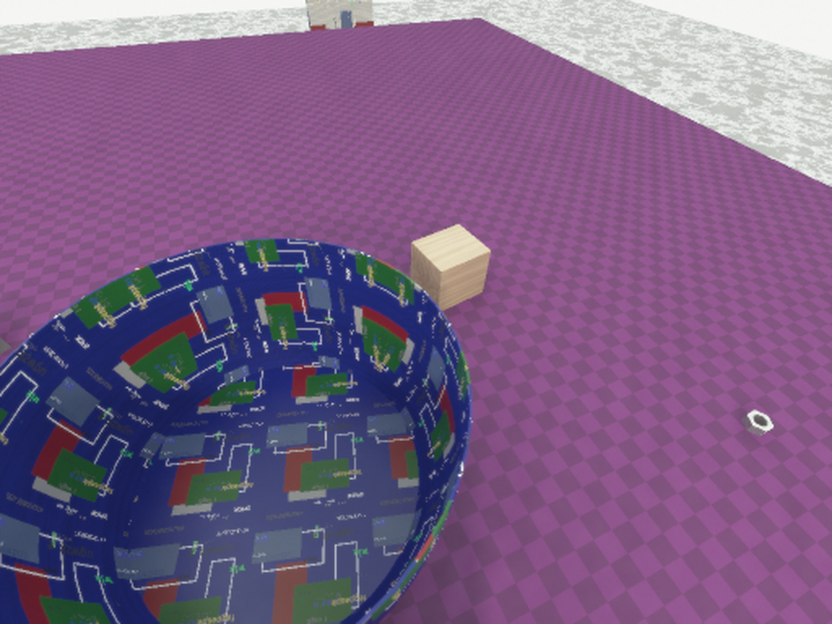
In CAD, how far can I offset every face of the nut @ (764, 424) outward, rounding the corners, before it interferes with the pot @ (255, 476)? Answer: 19.8 cm
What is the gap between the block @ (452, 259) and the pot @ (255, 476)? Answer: 6.8 cm
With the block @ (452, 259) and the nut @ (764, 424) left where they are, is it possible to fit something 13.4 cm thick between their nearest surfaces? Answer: Yes
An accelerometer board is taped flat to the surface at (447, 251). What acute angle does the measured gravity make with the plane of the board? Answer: 90°
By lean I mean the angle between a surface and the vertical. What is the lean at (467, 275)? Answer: 0°
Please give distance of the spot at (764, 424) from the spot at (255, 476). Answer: 31.0 cm
